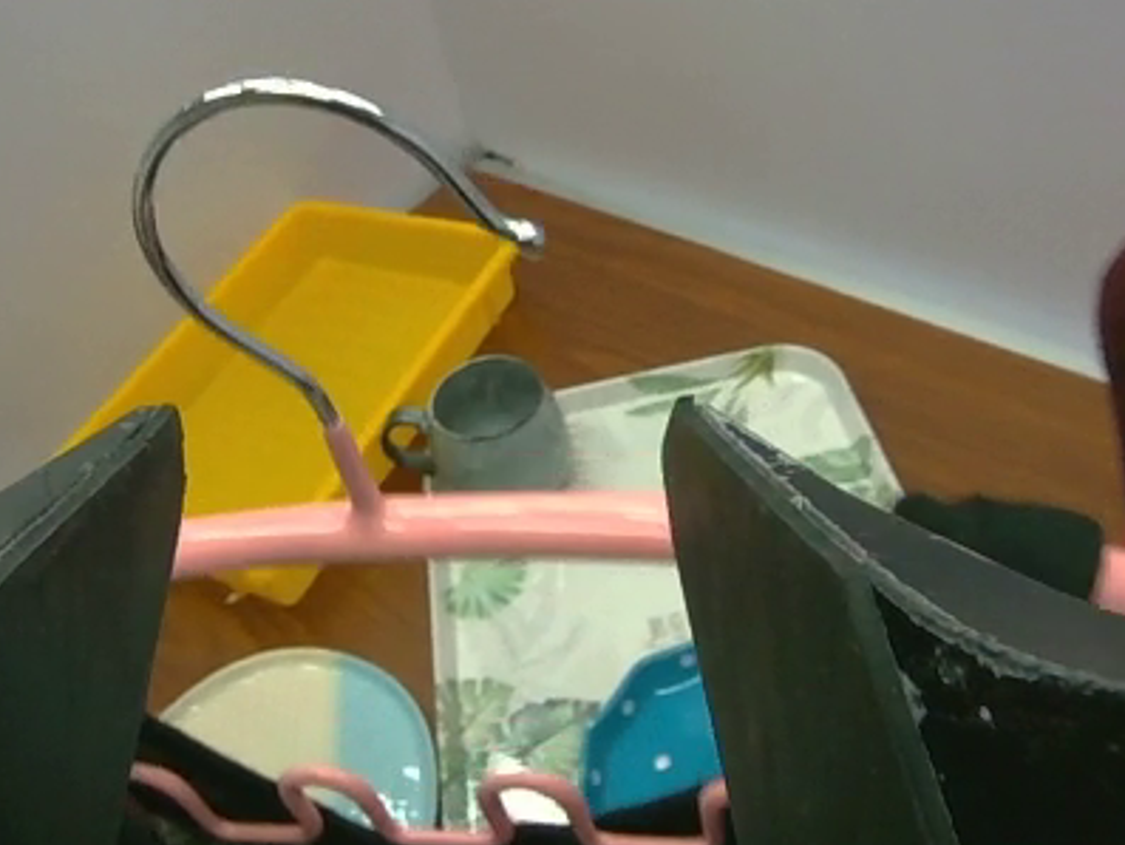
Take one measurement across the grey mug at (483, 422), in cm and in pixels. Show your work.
True size ~ 12.6 cm
Endpoints: (386, 422), (562, 422)
Apparent size = 562 - 386 = 176 px
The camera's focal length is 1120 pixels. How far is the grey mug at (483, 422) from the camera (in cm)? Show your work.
Distance = focal length * true size / apparent size = 1120 * 12.6 / 176 = 80.2 cm
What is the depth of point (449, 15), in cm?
109.6
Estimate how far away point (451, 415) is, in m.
0.78
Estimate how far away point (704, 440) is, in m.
0.13
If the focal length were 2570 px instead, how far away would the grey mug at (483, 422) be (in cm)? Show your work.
Distance = focal length * true size / apparent size = 2570 * 12.6 / 176 = 184.0 cm
